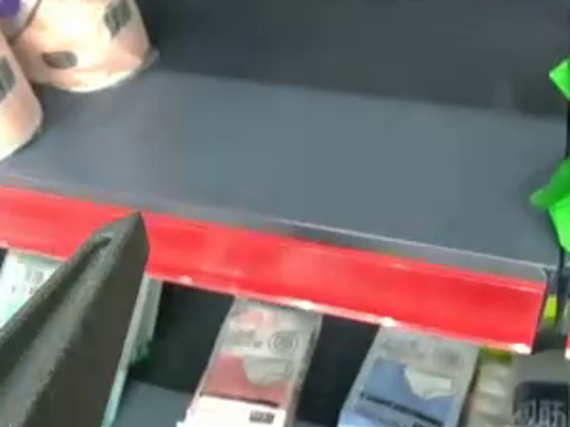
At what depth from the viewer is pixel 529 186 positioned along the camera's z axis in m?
0.35

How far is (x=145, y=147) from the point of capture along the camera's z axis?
41.5cm

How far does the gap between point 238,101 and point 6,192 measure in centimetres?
16.2

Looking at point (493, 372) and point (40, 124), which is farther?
point (493, 372)

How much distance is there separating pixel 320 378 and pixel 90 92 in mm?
439

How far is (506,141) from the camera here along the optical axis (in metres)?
0.39

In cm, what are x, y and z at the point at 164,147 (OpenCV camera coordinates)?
(-7.7, -4.2, 41.3)

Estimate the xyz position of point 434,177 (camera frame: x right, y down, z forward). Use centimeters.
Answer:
(8.9, -2.1, 36.5)

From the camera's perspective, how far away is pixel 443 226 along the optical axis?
0.33 meters

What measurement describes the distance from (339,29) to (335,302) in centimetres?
26.4

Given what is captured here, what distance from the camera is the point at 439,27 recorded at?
1.649ft

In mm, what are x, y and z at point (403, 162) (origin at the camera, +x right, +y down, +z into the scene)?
(74, -31, 379)

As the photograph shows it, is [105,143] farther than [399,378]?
No

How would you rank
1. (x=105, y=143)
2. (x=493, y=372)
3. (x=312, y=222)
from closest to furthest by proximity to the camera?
(x=312, y=222) < (x=105, y=143) < (x=493, y=372)

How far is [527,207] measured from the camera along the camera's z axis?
0.34 m

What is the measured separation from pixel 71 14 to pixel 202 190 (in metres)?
0.16

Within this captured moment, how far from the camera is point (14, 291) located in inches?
30.35

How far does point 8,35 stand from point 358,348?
519mm

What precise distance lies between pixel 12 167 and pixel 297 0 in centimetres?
28.4

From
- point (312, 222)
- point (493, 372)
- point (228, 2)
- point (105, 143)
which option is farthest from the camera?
point (493, 372)

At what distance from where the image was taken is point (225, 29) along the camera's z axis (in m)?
0.53

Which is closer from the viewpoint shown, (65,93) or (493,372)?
(65,93)

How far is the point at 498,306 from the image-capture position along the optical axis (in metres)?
0.31
